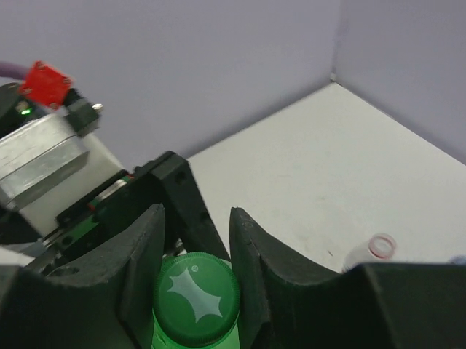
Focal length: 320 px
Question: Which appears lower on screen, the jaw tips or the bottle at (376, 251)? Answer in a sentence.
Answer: In the photo, the bottle at (376, 251) appears lower than the jaw tips.

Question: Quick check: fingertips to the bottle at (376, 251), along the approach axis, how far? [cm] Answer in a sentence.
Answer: Counting only the direction the gripper points, the bottle at (376, 251) is ahead of the jaw tips by 11cm.

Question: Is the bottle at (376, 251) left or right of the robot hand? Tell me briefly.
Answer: The bottle at (376, 251) lies to the gripper's right.

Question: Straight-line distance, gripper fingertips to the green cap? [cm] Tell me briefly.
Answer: Straight-line range from the fingertips to the green cap: 5cm.

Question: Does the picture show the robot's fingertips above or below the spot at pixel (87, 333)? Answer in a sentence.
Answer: The robot's fingertips appear above the spot at pixel (87, 333) in the picture.

